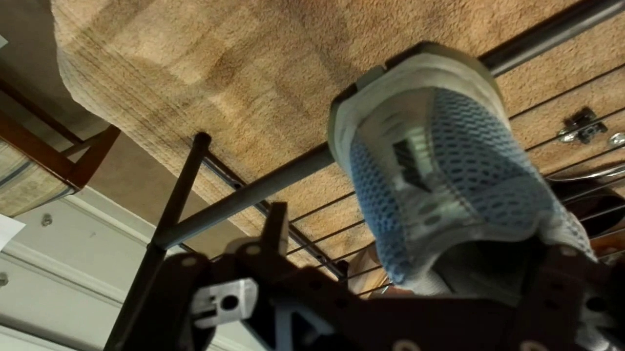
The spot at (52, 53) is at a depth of 1.307 m.
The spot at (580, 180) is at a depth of 0.403 m.
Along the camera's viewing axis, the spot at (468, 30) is 0.307 m out.
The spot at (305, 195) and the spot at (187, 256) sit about 0.343 m from each other.
